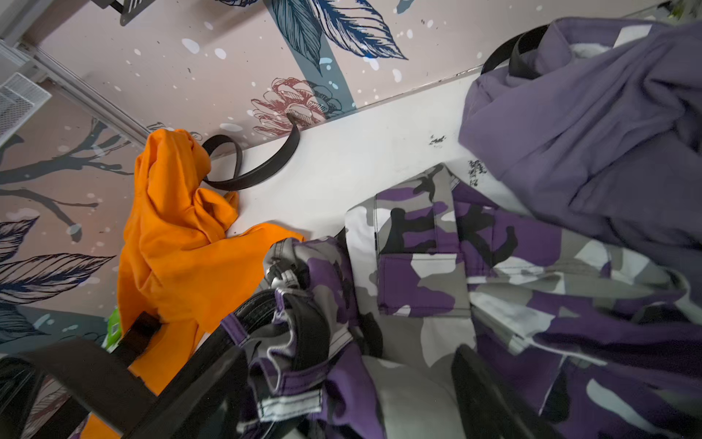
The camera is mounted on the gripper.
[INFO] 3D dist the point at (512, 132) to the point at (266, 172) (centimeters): 48.2
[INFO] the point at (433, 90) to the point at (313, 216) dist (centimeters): 34.4
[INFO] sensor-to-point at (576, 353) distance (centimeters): 20.9
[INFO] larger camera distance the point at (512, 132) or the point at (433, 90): point at (433, 90)
